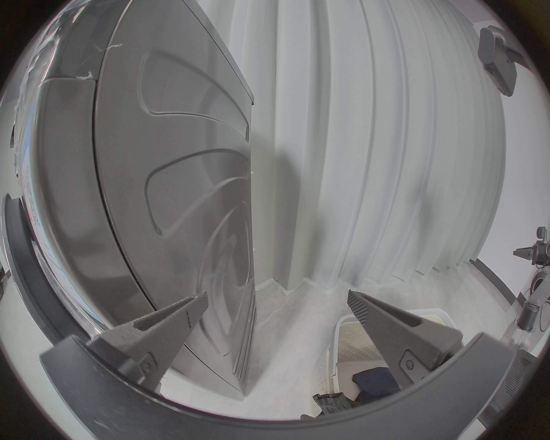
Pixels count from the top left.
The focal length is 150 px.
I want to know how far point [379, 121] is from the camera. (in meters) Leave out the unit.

0.470

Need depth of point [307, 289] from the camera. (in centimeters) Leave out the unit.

77.6

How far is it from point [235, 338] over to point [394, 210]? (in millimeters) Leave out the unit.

833

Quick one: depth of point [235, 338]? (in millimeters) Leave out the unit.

259

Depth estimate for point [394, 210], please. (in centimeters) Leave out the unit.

63.1

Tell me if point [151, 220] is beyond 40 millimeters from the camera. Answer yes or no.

yes

